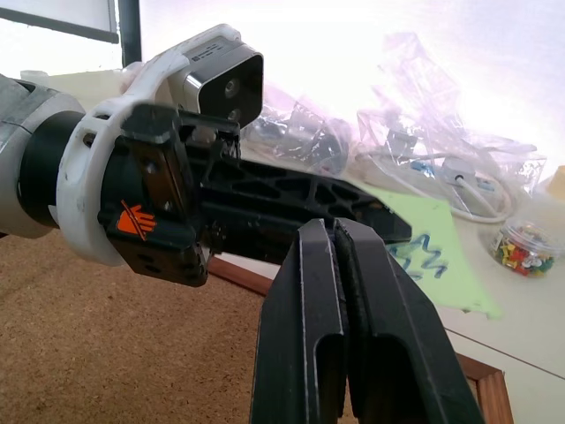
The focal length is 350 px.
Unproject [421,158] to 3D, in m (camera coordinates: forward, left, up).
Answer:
(0.440, -0.182, 0.068)

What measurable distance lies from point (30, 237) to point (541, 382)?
325mm

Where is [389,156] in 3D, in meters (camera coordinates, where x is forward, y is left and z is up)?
(0.451, -0.145, 0.072)

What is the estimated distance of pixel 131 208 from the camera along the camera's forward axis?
0.12 m

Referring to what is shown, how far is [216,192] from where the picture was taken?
0.13 m

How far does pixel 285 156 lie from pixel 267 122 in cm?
5.4

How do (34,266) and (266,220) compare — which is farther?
(34,266)

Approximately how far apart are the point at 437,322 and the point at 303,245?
3.0 centimetres

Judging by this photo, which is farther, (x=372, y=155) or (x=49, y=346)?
(x=372, y=155)

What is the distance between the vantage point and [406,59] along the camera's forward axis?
45.3 centimetres

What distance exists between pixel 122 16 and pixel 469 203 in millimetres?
954

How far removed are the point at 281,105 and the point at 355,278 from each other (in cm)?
48.2

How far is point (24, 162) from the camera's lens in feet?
0.40

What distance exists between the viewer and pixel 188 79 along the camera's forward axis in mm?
145

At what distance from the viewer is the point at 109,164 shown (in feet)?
0.39

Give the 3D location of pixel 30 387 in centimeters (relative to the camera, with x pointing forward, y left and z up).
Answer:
(18.1, 13.1, -9.2)

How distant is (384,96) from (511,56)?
0.28 meters

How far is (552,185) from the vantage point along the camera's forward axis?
399 millimetres

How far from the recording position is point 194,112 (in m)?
0.15

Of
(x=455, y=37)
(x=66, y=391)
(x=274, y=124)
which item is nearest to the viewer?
(x=66, y=391)

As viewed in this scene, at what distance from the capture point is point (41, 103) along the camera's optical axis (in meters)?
0.13

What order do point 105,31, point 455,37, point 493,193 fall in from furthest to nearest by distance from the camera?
point 105,31 → point 455,37 → point 493,193

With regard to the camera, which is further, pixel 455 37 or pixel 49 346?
pixel 455 37
